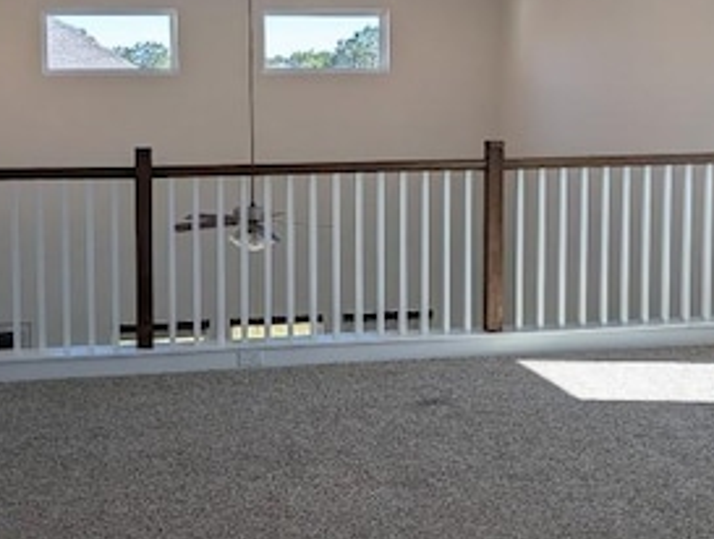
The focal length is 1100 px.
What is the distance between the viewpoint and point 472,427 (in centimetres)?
449

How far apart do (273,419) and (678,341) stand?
2406 mm

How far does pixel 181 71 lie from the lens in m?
9.14

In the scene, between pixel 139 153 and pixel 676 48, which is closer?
pixel 139 153

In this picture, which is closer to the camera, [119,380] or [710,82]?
[119,380]

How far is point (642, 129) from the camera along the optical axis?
292 inches

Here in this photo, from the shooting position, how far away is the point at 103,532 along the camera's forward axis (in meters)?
3.46

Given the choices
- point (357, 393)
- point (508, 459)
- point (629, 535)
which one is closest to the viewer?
point (629, 535)

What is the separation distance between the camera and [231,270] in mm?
8925

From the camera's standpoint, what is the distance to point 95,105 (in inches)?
355

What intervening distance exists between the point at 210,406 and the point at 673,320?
2.89 meters

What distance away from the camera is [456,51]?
9.65m

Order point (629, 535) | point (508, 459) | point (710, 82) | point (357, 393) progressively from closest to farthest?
1. point (629, 535)
2. point (508, 459)
3. point (357, 393)
4. point (710, 82)

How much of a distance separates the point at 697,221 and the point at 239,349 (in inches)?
125

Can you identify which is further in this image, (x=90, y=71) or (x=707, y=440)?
(x=90, y=71)

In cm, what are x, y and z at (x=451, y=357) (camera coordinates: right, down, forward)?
(47, 43, 559)

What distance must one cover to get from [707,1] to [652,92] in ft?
2.67

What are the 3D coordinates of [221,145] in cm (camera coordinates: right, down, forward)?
(-116, -106, 930)

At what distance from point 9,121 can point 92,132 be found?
677 millimetres

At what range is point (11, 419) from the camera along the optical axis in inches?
180

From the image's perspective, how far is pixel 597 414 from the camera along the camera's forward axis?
467cm

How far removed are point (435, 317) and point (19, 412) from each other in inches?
183

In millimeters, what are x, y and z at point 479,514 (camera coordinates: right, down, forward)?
(392, 775, 3618)
